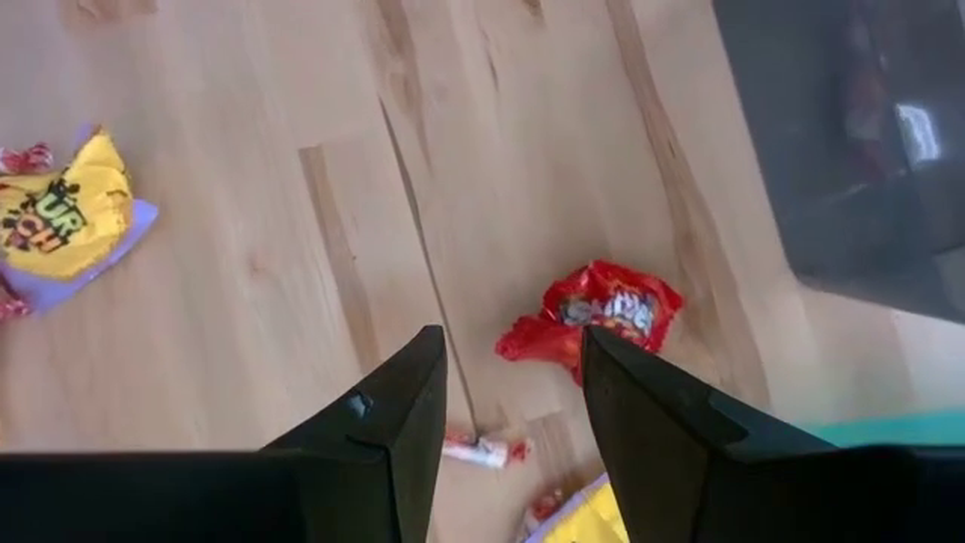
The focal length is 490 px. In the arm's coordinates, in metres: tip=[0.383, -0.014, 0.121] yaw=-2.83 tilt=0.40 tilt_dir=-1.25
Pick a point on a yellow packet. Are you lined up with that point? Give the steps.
Yellow packet: pixel (59, 219)
Spot straight below the gripper: (501, 320)
Offset right in the image ≈ -0.182 m
Offset up in the image ≈ 0.042 m
Image right, in the arm's axes = (cos(yaw), sin(yaw)) = (cos(-2.83), sin(-2.83)) = (-0.952, -0.307)
Image up, in the arm's axes = (-sin(yaw), cos(yaw)) = (0.307, -0.952)
Move = offset right × image right + offset up × image up = -0.182 × (-0.952, -0.307) + 0.042 × (0.307, -0.952) = (0.186, 0.016) m
Target = tip + move = (0.383, -0.014) + (0.186, 0.016) = (0.569, 0.002) m
Distance to move = √(0.186² + 0.016²) = 0.187 m
Lined up (within 0.02 m)? 0.187 ≥ 0.02, so no
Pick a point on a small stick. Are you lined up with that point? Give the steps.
Small stick: pixel (480, 451)
Spot straight below the gripper: (501, 320)
Offset right in the image ≈ -0.010 m
Offset up in the image ≈ -0.061 m
Image right, in the arm's axes = (cos(yaw), sin(yaw)) = (cos(-2.83), sin(-2.83)) = (-0.952, -0.307)
Image up, in the arm's axes = (-sin(yaw), cos(yaw)) = (0.307, -0.952)
Move = offset right × image right + offset up × image up = -0.010 × (-0.952, -0.307) + (-0.061) × (0.307, -0.952) = (-0.009, 0.061) m
Target = tip + move = (0.383, -0.014) + (-0.009, 0.061) = (0.374, 0.047) m
Distance to move = √((-0.009)² + 0.061²) = 0.062 m
Lined up (within 0.02 m)? 0.062 ≥ 0.02, so no
